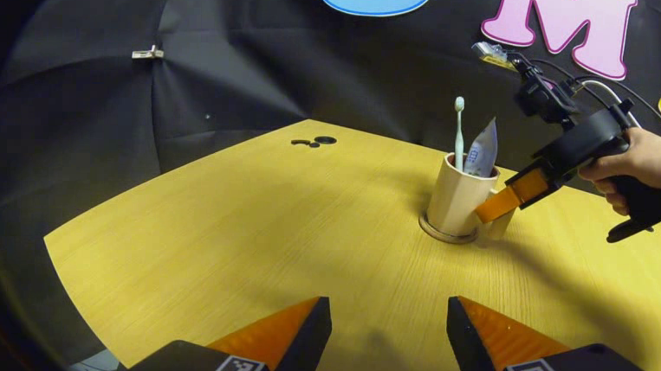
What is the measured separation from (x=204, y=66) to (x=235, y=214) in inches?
22.53

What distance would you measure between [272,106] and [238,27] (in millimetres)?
295

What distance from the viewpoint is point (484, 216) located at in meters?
0.294

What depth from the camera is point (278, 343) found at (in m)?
0.103

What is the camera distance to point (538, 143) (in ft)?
1.680

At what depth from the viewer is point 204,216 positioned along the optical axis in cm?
34.8

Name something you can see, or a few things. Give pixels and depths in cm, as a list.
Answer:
- yellow wooden table (256, 243): 31.2 cm
- thin round coaster (443, 236): 33.6 cm
- white toothpaste tube (482, 151): 31.7 cm
- beige cup (456, 198): 31.4 cm

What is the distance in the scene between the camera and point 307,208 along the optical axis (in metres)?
0.388

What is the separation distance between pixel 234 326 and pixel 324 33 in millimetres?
683

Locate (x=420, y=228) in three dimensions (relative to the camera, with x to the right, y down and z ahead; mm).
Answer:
(121, 68, 359)

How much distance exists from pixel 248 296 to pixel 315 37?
0.652 meters

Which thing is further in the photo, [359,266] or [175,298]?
[359,266]

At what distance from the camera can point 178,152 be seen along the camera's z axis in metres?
0.743

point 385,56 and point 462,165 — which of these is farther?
point 385,56

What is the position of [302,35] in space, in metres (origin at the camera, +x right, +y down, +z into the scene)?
(-0.093, -0.430, 0.616)

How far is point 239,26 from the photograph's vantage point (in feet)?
2.095

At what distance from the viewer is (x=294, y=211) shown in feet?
1.245

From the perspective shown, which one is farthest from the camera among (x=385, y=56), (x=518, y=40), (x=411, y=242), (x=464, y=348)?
(x=385, y=56)
